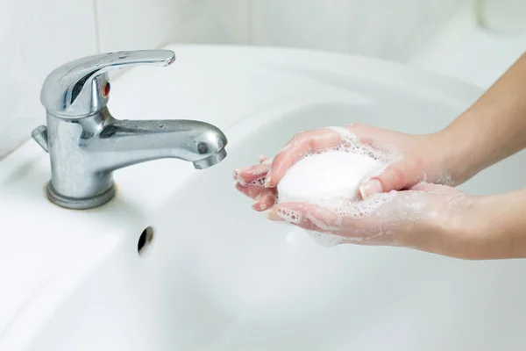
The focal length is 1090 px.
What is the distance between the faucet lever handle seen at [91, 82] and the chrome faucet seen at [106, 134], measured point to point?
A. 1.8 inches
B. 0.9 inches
A. 1.8 inches
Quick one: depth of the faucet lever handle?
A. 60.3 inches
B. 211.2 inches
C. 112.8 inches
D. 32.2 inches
D. 32.2 inches
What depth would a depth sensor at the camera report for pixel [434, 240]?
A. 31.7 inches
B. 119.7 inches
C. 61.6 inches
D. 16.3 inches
A. 31.7 inches
